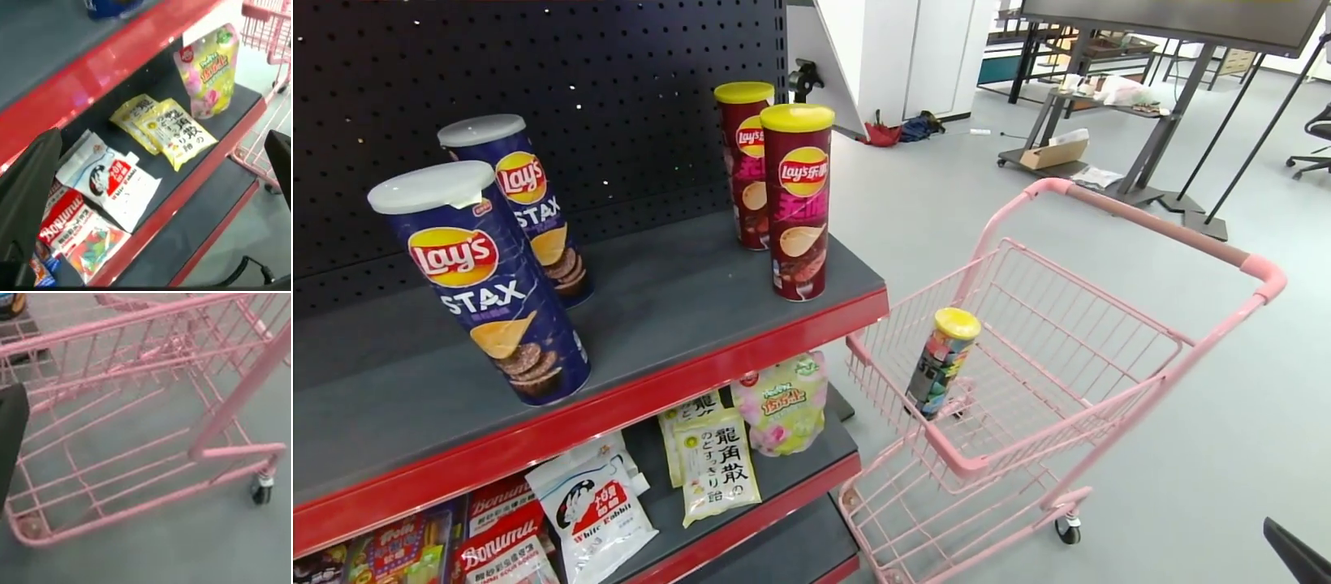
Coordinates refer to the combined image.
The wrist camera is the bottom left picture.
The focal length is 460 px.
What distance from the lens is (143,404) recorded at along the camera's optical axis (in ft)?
3.886

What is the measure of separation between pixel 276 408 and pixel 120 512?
0.550 metres

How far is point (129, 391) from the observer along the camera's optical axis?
1.202 meters

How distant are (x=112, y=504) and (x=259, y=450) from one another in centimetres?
35.7

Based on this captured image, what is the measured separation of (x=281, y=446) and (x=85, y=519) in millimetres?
457

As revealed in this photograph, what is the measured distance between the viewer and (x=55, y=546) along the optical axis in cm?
104.1

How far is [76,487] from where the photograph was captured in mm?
1081

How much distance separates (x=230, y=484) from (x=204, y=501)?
8.6cm

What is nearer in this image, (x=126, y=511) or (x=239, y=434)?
(x=126, y=511)

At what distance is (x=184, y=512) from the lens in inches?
43.83

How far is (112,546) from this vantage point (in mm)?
1059

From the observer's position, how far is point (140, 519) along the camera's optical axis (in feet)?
3.588

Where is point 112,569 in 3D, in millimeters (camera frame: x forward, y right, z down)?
(1039, -71, 286)

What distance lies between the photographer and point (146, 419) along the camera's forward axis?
1.169m

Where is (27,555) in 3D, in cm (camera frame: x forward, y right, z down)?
(102.8, -25.1, 25.0)

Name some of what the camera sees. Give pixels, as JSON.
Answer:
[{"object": "pink wire shopping cart", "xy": [140, 317]}]
